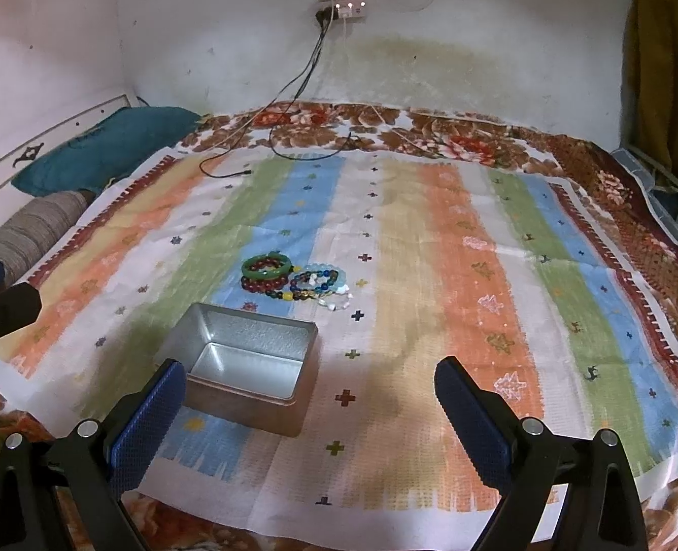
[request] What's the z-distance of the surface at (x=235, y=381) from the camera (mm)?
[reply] 308
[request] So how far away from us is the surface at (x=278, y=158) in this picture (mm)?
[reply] 792
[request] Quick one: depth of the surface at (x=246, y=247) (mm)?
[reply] 497
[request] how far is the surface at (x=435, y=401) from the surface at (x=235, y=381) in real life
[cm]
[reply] 21.2
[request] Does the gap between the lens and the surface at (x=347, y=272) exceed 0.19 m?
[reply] Yes
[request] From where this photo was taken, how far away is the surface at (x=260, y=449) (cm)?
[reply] 24.8
